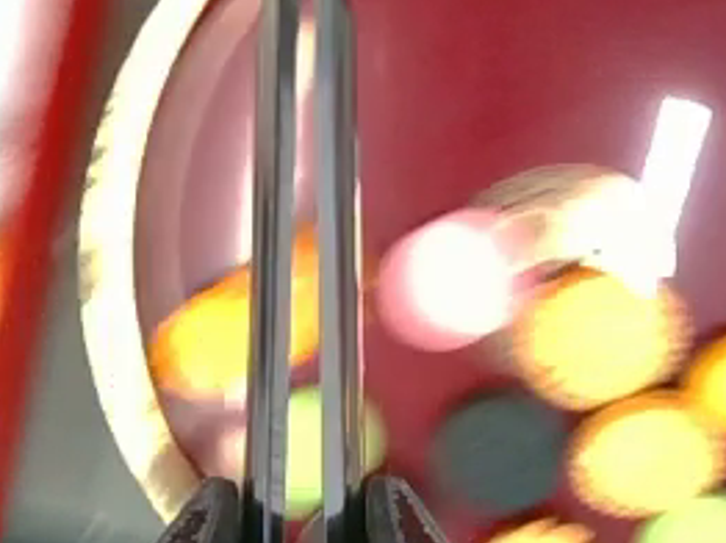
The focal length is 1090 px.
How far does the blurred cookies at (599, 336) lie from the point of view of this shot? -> 371 mm
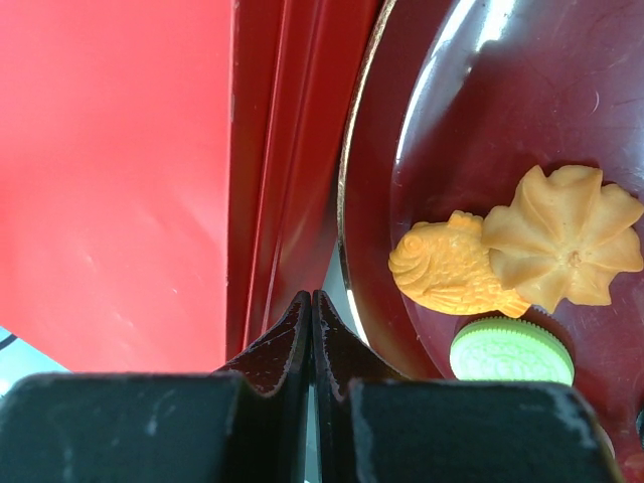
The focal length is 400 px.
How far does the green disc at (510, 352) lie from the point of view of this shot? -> 149 mm
